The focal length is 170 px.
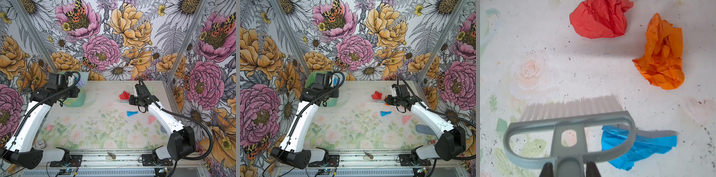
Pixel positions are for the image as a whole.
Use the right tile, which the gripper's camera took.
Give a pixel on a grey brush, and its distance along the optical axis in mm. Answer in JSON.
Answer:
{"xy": [568, 122], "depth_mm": 135}

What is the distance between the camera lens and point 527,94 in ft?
1.047

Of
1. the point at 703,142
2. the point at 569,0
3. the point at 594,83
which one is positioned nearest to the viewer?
the point at 703,142

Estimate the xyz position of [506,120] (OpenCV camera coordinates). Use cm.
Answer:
(-18.6, 6.1, 32.5)

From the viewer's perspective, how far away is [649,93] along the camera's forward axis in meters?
0.269

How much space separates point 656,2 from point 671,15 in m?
0.031

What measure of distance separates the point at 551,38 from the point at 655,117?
0.220m

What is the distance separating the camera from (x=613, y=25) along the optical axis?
0.901ft

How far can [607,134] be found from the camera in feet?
0.866

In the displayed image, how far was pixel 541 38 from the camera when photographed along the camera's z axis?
0.324m

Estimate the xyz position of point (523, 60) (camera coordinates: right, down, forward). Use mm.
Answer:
(-156, -53, 329)

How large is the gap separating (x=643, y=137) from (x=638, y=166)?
0.130 ft

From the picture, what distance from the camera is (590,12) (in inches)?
9.79

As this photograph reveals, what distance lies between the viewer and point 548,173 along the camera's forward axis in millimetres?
78

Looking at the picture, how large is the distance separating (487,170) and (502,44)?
0.249 metres

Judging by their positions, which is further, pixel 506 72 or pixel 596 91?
pixel 506 72

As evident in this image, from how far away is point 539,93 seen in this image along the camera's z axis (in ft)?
1.025

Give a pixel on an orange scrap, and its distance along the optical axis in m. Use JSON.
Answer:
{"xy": [661, 53], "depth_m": 0.244}

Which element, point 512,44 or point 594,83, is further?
point 512,44
